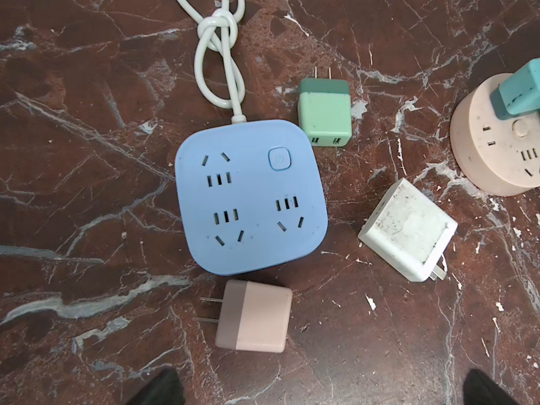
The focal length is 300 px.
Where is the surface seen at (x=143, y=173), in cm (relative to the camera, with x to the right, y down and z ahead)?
(-9.3, -2.0, 25.4)

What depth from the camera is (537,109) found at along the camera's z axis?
0.723ft

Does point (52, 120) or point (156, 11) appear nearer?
point (52, 120)

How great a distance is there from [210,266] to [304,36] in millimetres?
207

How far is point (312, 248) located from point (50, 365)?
187mm

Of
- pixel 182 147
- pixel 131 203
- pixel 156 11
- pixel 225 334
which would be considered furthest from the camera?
pixel 156 11

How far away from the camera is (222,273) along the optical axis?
0.210 meters

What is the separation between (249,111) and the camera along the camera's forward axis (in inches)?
10.45

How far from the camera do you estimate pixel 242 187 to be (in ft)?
0.722

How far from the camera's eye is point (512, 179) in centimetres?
22.5

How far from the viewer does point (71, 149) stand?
25.7cm

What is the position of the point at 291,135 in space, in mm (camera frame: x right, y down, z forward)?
(18, -46, 230)

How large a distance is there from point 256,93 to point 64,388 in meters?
0.240

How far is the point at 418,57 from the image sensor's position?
0.919 ft

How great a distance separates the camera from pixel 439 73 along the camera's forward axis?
277 millimetres

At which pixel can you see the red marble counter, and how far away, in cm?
(35,87), 26.7 cm

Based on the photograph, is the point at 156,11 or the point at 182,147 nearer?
the point at 182,147

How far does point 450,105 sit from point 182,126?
244mm

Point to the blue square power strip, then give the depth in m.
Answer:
[250, 194], 0.219 m
